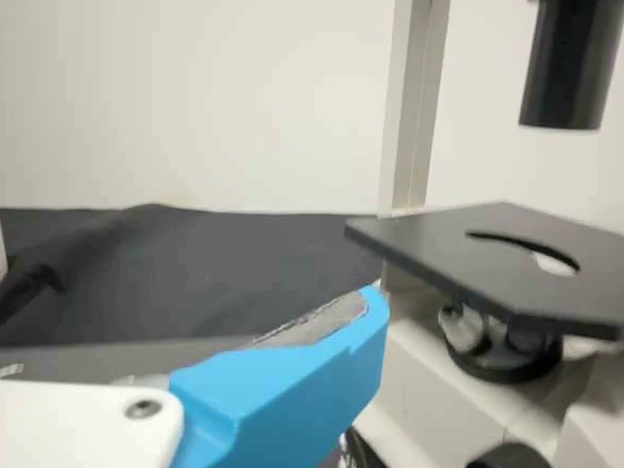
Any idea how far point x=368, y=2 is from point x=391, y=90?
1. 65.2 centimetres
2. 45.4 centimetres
1

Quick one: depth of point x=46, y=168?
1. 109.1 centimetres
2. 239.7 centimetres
1

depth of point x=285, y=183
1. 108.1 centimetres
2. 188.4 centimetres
1

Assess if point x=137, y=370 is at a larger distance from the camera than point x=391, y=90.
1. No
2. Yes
1

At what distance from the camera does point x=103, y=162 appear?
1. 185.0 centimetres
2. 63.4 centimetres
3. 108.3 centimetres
3

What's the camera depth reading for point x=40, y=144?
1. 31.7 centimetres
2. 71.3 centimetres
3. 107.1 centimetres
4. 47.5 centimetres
3

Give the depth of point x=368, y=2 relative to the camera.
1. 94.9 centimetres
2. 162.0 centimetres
1

